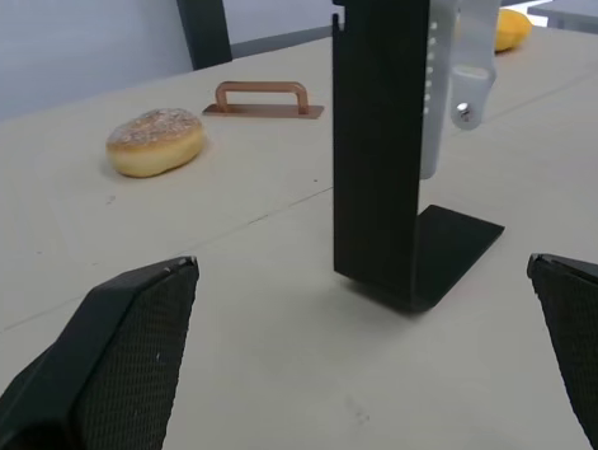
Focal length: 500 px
The stand at pixel (x=382, y=127) and the surface at (x=583, y=398) sit about 147 mm from each other.
Between the surface at (x=8, y=392) and the surface at (x=337, y=394), the one more in the foreground is the surface at (x=8, y=392).
Seen from the camera, the stand at pixel (x=382, y=127) lies at a depth of 210 mm.
The z-distance from the camera to the surface at (x=583, y=398) is 80 mm.
